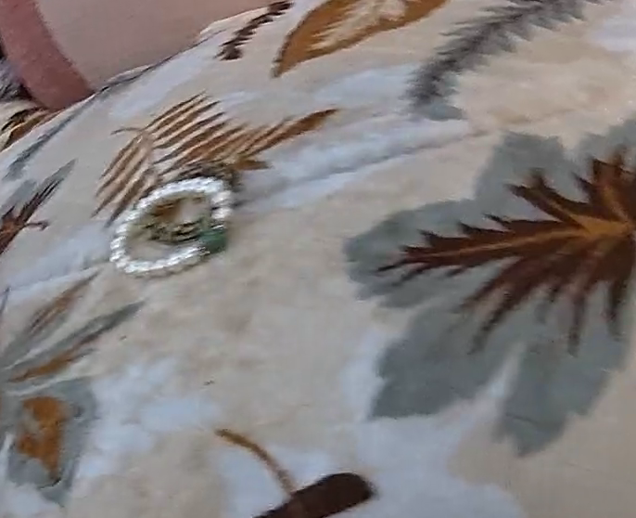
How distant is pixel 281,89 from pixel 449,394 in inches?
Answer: The distance is about 9.6 in.
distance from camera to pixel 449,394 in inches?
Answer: Looks like 6.5 in.
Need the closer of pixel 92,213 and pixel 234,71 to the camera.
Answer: Pixel 92,213 is in front.
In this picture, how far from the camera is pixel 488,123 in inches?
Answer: Looks like 10.1 in.
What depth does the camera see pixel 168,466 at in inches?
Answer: Pixel 168,466 sits about 7.3 in away.
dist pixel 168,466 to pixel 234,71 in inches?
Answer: Looks like 12.2 in.
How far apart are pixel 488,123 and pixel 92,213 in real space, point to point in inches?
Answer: Approximately 9.4 in.
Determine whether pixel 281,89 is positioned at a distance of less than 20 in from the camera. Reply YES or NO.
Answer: YES
